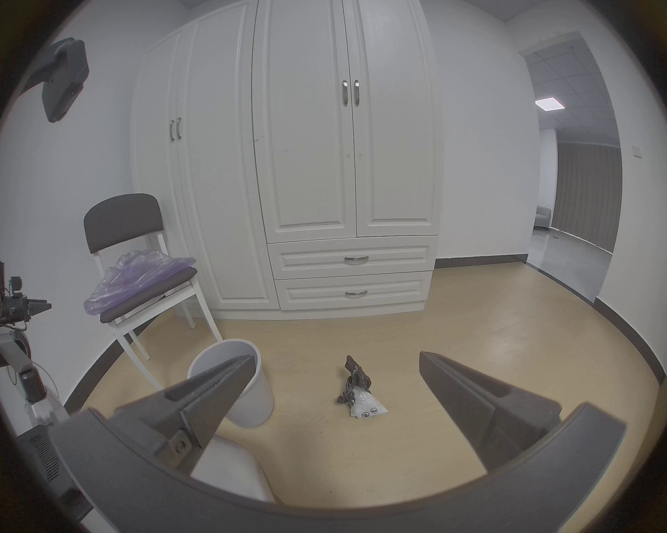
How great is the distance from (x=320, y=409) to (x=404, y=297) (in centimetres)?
65.9

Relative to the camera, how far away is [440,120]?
561 millimetres

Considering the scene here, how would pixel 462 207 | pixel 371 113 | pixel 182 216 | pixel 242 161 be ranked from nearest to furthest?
pixel 371 113 → pixel 242 161 → pixel 182 216 → pixel 462 207

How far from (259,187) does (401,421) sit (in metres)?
1.00

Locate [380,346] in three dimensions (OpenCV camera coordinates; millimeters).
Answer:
(215, 360, 762)

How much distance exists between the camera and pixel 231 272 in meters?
0.83

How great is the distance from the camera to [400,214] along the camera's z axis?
0.74m

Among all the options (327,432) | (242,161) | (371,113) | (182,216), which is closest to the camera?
(327,432)

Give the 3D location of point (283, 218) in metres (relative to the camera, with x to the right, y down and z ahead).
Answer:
(-0.209, -0.207, 0.734)

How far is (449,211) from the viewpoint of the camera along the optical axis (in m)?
1.26

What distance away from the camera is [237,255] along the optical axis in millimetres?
796

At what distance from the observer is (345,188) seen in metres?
0.69

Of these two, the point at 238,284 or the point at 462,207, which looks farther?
the point at 462,207

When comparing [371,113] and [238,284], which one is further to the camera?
[238,284]

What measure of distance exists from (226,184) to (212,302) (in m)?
0.66

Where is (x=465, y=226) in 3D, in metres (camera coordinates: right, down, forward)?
(1.126, -0.342, 1.307)

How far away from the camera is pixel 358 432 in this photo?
0.43 meters

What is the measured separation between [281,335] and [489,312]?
3.980 ft

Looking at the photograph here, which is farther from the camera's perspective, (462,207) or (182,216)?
(462,207)

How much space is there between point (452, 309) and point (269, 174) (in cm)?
119.2

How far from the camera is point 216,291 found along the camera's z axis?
877 millimetres

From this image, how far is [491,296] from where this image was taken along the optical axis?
1.00 m

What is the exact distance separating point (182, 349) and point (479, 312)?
5.530 ft
